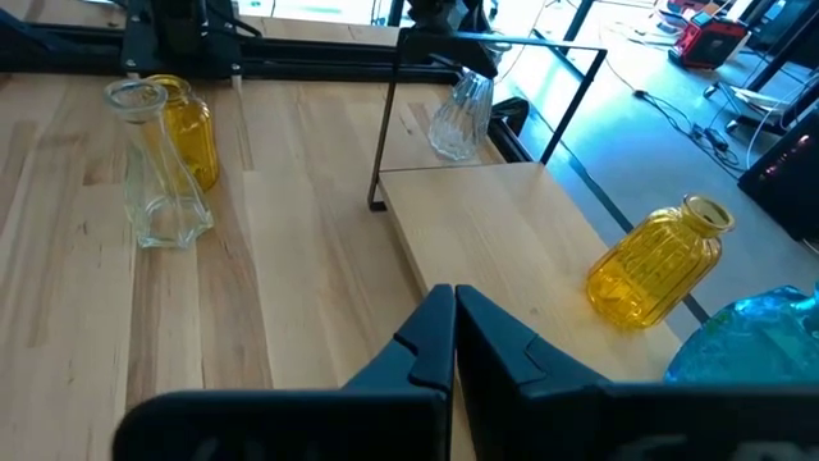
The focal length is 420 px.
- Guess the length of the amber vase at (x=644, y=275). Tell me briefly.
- Somewhere around 0.116 m.
